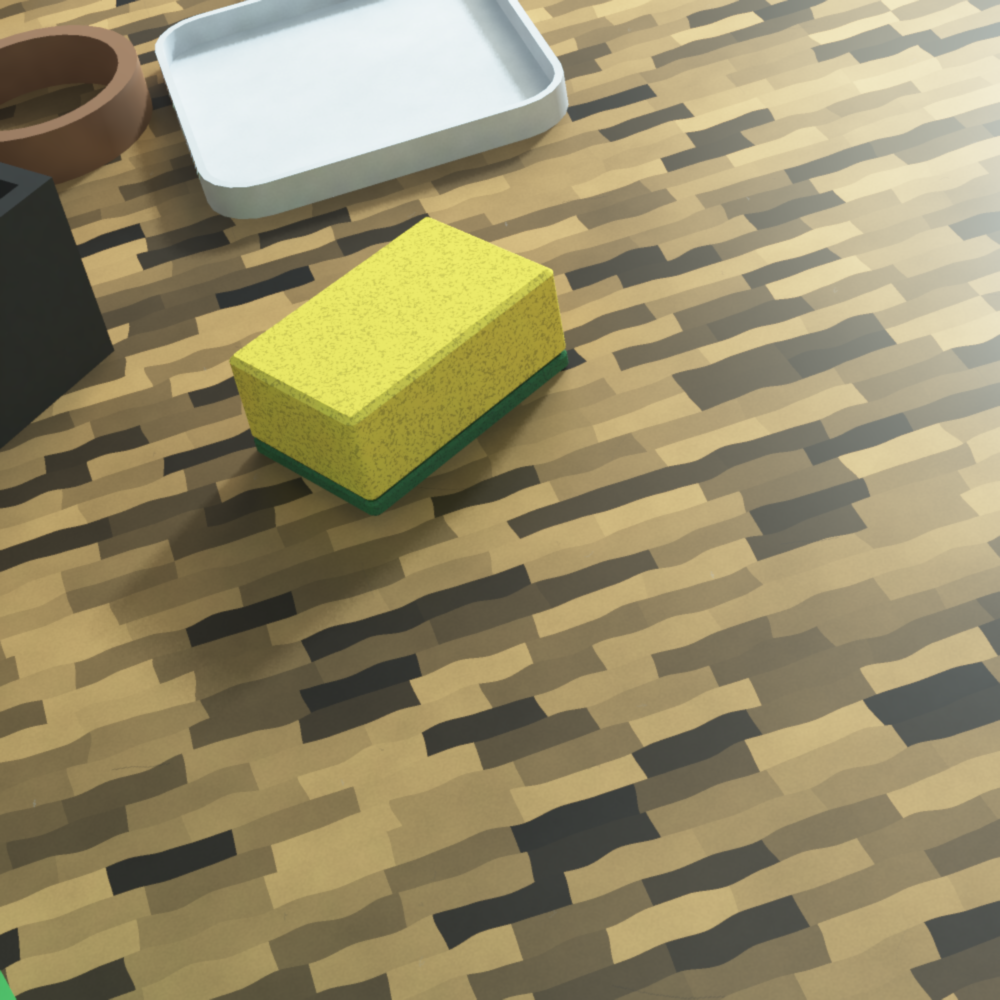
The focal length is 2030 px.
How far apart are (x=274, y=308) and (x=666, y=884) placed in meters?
0.303

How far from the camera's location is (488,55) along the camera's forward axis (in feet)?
2.772

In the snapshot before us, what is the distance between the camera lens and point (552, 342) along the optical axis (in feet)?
2.213

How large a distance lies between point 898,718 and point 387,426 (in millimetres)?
184

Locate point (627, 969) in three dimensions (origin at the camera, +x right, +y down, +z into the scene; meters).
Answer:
(0.032, 0.117, 0.504)

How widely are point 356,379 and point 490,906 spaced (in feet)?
0.604

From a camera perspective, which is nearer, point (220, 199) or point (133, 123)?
point (220, 199)

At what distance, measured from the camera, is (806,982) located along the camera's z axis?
49.3cm

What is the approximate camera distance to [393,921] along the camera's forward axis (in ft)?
1.727

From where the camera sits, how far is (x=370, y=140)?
81.0cm

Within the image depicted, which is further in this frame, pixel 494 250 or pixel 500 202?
pixel 500 202

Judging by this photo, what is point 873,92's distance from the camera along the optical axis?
0.783m

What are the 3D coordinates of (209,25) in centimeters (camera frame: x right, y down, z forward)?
(-12.7, -20.8, 88.9)

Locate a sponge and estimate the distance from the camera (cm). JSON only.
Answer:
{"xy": [401, 363], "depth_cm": 63.5}

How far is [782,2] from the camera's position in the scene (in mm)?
845

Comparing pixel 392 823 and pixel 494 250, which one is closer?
pixel 392 823

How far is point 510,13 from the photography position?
0.857 metres

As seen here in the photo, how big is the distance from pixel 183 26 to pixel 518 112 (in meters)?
0.182
